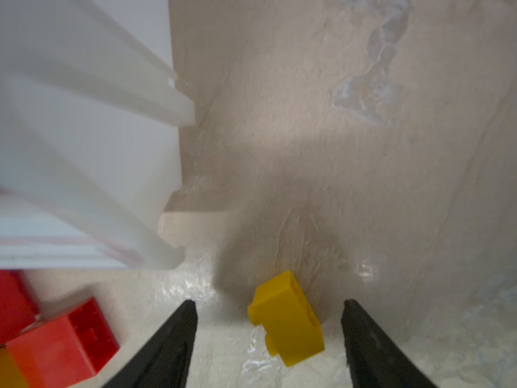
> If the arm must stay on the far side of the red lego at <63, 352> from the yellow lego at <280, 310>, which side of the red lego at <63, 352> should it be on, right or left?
left
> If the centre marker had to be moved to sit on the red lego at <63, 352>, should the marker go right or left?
left
